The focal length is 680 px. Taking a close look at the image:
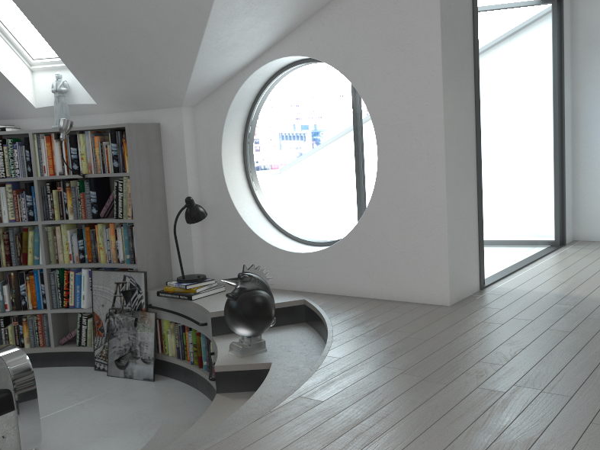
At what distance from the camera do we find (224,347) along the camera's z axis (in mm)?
4453

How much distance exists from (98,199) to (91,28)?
154 centimetres

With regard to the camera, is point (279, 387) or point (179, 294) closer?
point (279, 387)

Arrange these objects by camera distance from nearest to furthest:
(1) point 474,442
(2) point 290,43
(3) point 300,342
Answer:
(1) point 474,442 → (3) point 300,342 → (2) point 290,43

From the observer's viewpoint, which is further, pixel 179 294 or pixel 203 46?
pixel 179 294

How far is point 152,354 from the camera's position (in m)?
5.46

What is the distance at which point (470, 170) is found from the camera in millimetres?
4672

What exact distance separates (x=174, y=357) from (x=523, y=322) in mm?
2822

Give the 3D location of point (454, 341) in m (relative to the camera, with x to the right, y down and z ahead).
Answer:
(0.85, 0.64, 3.68)

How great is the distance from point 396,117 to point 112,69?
2.27 meters

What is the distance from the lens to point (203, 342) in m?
5.07

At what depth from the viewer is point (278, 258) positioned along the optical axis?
17.4 ft

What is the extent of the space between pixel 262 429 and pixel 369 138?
3948 centimetres

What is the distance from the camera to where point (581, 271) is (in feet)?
17.3

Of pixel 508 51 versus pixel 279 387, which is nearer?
pixel 279 387

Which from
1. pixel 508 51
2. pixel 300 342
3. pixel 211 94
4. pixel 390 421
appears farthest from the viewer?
pixel 508 51

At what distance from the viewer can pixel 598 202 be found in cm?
664

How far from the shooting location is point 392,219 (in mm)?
4636

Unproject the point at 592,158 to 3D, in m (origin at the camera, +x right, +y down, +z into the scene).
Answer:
(2.92, -0.67, 6.62)

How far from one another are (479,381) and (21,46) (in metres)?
4.67

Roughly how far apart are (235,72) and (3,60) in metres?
1.91

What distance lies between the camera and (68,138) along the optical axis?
227 inches

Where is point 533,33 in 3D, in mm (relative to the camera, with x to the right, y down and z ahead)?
(9364, -7701, 26739)
